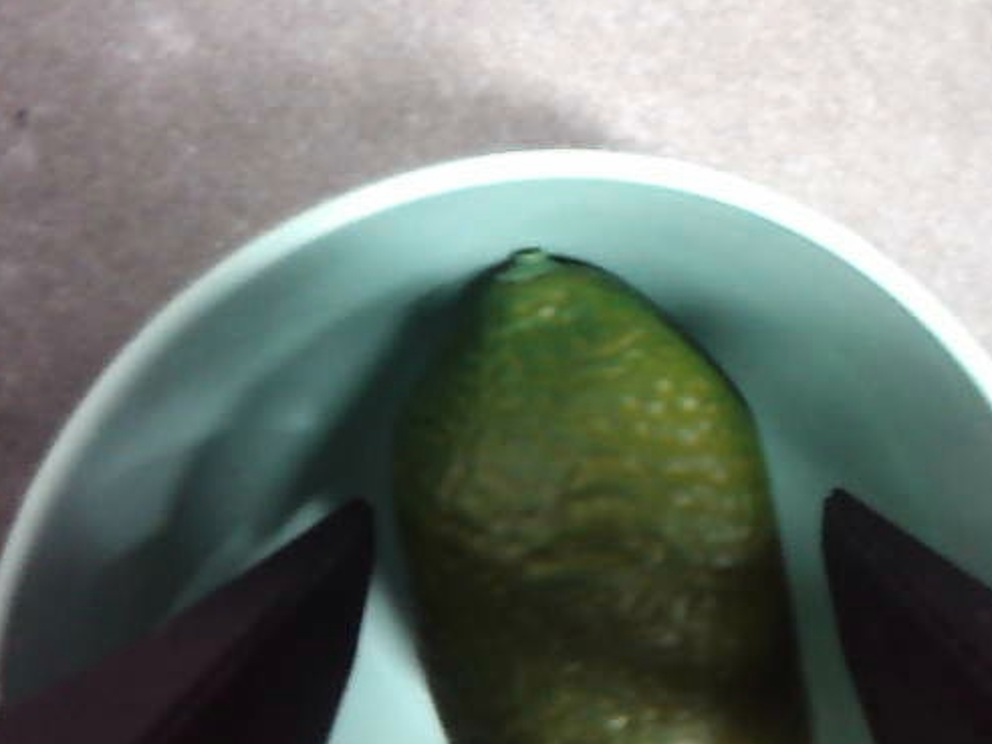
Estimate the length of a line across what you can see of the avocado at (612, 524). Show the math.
Actual size ≈ 4.5 cm
Edge pixels: (408, 559), (768, 499)
Size in pixels = √((768 − 408)² + (559 − 499)²) = 365 px
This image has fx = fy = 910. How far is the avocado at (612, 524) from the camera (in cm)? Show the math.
Depth = focal length × actual size / size in pixels = 910 × 4.5 / 365 = 11.2 cm
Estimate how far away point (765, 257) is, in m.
0.116
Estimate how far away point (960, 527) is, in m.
0.121
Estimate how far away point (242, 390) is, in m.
0.119
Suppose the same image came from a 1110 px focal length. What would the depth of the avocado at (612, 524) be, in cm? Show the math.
Depth = focal length × actual size / size in pixels = 1110 × 4.5 / 365 = 13.7 cm
